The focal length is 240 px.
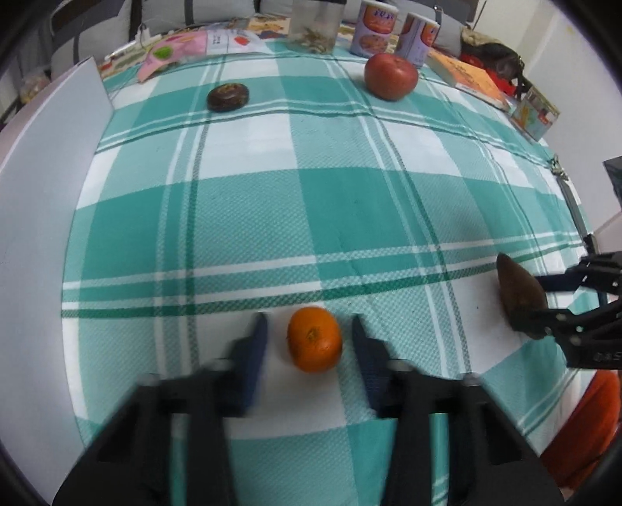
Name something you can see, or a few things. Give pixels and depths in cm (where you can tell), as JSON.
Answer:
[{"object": "checked tablecloth", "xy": [271, 214], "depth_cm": 15.7}, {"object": "red apple", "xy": [390, 76], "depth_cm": 20.4}, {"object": "orange book", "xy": [470, 78]}, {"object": "clear jar", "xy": [315, 27]}, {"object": "white board", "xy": [46, 155]}, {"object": "dark round fruit", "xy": [228, 96], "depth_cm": 18.7}]

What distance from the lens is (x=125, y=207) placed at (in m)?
0.147

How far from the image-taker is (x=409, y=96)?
0.845 feet

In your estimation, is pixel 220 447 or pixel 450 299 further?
pixel 450 299

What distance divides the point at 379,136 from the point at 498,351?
21.9cm

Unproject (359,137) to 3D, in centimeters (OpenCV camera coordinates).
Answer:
(4.7, -11.1, 19.9)

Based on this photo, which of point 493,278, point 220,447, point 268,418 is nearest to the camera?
point 220,447

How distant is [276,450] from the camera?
0.332 ft

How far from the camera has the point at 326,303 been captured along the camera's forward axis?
0.138m

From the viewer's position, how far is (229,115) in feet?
0.645

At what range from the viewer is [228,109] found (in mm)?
196

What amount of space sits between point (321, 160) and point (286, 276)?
100 mm

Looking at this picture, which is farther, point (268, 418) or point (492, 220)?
point (492, 220)

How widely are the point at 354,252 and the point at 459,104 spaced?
36.7cm

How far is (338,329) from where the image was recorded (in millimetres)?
108

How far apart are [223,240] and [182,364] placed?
0.266ft

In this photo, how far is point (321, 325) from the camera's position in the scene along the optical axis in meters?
0.104

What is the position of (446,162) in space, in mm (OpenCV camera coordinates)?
(144, -99, 206)
